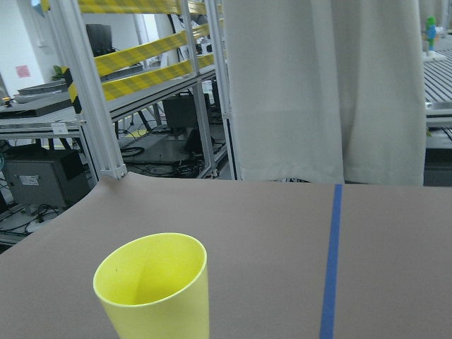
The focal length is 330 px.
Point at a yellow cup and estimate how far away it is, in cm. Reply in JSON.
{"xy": [151, 284], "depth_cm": 27.0}
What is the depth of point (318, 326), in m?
0.274
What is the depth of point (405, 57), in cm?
85.5
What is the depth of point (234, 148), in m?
1.183
